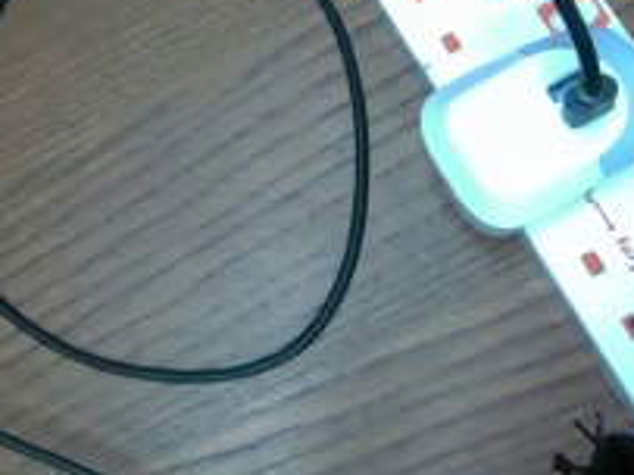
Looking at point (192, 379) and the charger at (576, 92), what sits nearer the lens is the charger at (576, 92).
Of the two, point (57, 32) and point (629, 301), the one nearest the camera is point (629, 301).
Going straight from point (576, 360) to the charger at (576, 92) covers 10 cm.
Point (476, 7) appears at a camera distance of 37 cm.
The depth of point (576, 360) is 38 cm.
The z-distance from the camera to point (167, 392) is 39 cm.
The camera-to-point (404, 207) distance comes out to 39 cm.
